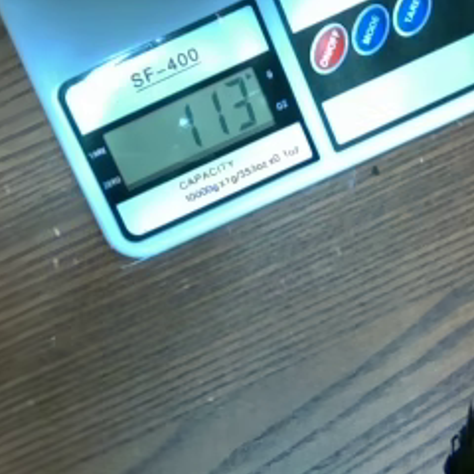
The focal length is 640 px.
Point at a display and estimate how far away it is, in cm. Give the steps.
Position in the image: (220, 113)
Edges: (115, 160), (263, 96)
Size in pixels = sqrt((263 - 115)^2 + (160 - 96)^2) = 161 px
True size: about 5.2 cm
Distance = focal length * true size / size in pixels = 640 * 5.2 / 161 = 20.7 cm
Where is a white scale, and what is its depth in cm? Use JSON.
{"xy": [241, 64], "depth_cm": 20.3}
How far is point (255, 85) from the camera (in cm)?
20.4
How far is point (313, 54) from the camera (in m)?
0.203
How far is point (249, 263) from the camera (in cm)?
22.5
